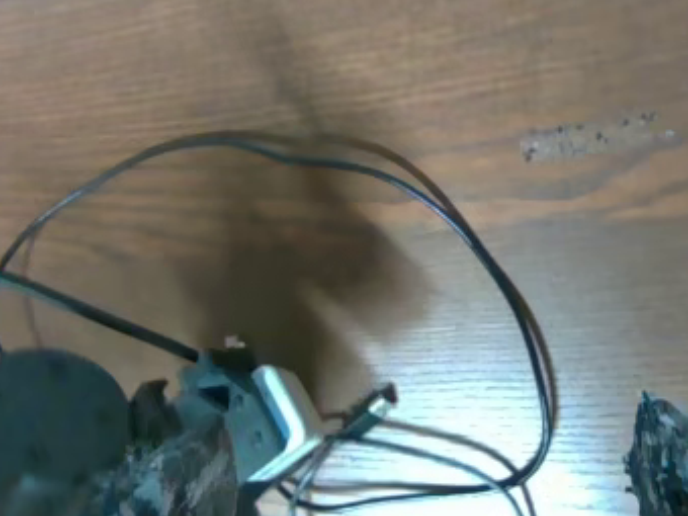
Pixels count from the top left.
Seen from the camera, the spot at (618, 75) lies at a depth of 13in.
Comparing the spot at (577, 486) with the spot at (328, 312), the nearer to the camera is the spot at (577, 486).
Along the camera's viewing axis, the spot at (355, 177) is 16in out.
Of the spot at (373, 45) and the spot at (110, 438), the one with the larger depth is the spot at (373, 45).
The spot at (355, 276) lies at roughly 16in from the camera.
